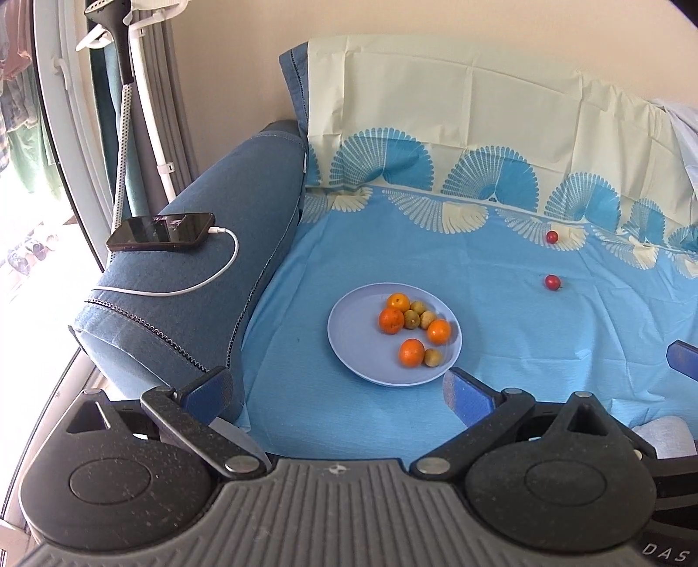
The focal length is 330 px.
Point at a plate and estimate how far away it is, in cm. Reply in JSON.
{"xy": [360, 343], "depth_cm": 46.2}
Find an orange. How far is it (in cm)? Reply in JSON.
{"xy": [410, 355], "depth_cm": 41.6}
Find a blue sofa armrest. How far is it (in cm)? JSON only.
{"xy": [144, 343], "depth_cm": 28.5}
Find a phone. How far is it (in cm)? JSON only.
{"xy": [183, 231], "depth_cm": 38.9}
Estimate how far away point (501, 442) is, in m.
0.07
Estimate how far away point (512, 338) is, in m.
0.47
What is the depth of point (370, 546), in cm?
4.0
